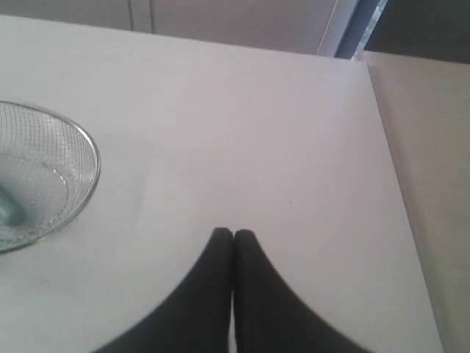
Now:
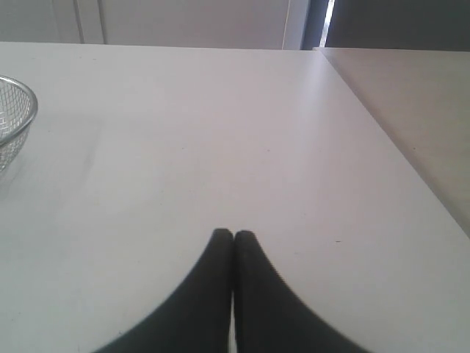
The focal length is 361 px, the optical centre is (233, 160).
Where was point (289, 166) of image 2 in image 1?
[305, 231]
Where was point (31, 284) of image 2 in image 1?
[97, 332]
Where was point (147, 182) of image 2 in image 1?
[184, 235]
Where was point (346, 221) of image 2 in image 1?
[340, 303]
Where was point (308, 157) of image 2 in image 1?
[323, 222]
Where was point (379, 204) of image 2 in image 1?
[371, 288]
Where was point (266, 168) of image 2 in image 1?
[285, 230]
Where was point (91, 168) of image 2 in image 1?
[139, 212]
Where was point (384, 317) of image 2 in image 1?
out of view
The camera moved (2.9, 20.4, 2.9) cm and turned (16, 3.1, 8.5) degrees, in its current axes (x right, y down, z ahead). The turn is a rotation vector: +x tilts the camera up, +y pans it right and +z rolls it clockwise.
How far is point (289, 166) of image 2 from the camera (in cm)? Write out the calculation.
Same point in image 1: (305, 231)
Lens distortion: small
With the camera's turn undone = (305, 231) rotated by (-16, -3.1, -8.5) degrees = (309, 332)
Parallax in y = 332 - 166 = 166 px
Pixels from centre = 332 - 160 = 172 px
Depth = (focal length * move down - pixels from centre * move ahead) / parallax = (361 * 20.4 - 172 * 2.9) / 166 = (7364.4 - 498.8) / 166 = 6865.6 / 166 = 41.4 cm
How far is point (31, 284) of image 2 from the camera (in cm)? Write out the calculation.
Same point in image 1: (97, 332)
Lens distortion: small
With the camera's turn undone = (97, 332) rotated by (-16, -3.1, -8.5) degrees = (84, 512)
Parallax in y = 512 - 284 = 228 px
Pixels from centre = 512 - 160 = 352 px
Depth = (focal length * move down - pixels from centre * move ahead) / parallax = (361 * 20.4 - 352 * 2.9) / 228 = (7364.4 - 1020.8) / 228 = 6343.6 / 228 = 27.8 cm
